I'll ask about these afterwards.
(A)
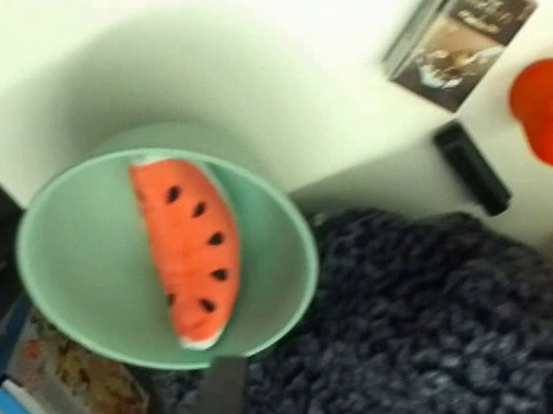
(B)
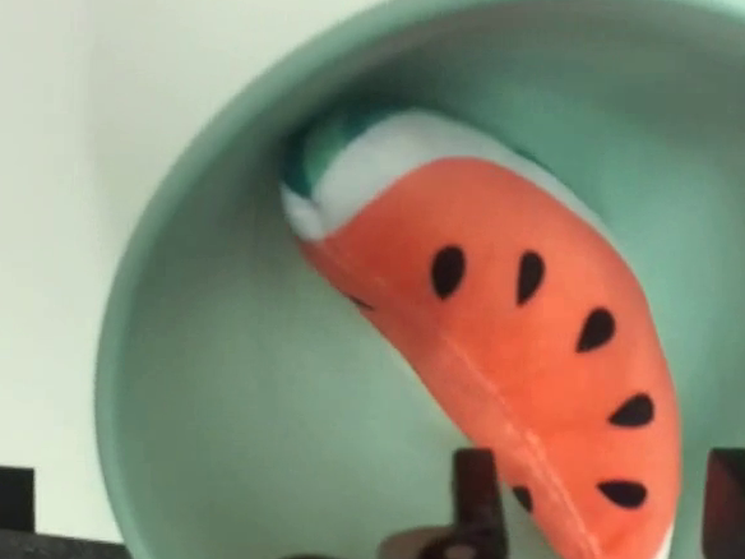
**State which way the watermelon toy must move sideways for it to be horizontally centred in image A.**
Right.

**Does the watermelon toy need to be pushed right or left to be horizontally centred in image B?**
Left.

